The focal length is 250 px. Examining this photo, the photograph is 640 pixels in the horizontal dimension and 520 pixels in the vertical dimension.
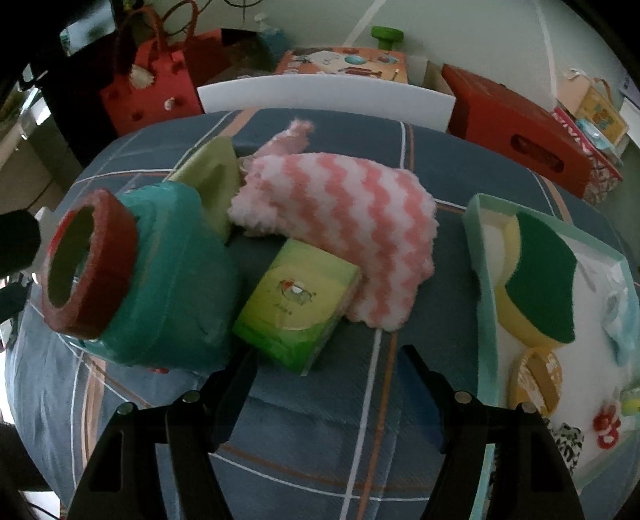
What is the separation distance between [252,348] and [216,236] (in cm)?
5.8

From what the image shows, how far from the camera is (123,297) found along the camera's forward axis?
63mm

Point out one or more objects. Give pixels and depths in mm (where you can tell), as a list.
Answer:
- green tissue pack (296, 308): 119 mm
- pink-and-white zigzag cloth (340, 216): 124 mm
- pale teal tray (480, 248): 137 mm
- yellow-and-green sponge (540, 276)
- yellow tape roll (536, 384)

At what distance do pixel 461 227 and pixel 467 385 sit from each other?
4.85 inches

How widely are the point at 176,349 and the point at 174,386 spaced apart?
0.073 m

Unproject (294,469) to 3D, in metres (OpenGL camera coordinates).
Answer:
(-0.016, -0.104, -0.107)

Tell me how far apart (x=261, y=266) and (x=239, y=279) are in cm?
1.8

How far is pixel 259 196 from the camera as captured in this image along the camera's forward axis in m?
0.139

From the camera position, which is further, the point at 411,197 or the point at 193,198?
the point at 411,197

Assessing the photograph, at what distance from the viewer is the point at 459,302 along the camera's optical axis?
0.148 meters

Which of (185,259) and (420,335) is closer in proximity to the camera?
(185,259)

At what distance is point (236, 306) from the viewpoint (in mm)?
143

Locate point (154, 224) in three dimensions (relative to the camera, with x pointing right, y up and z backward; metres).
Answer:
(-0.064, 0.022, -0.075)

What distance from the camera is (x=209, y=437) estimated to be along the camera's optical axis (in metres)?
0.062

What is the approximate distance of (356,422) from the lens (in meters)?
0.119

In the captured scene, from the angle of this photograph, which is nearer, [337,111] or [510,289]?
[510,289]

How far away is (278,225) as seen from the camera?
14.4cm

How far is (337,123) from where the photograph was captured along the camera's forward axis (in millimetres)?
248
